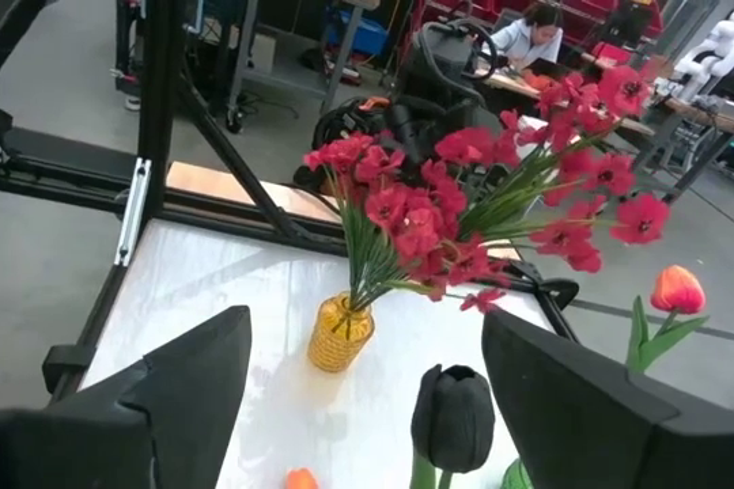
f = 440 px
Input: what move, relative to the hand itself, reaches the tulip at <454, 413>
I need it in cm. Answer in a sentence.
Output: Along the gripper's own axes, the tulip at <454, 413> is offset from the fingertips by 4.0 centimeters right, 6.8 centimeters down and 4.4 centimeters forward.
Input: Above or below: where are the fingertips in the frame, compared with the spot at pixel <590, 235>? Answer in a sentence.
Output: In the frame, the fingertips are below the spot at pixel <590, 235>.
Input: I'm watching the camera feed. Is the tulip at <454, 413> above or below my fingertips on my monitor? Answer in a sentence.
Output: The tulip at <454, 413> appears below the fingertips in the photo.
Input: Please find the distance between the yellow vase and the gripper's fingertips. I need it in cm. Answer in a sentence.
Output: Distance from the claw tips to the yellow vase is estimated at 42.3 centimeters.
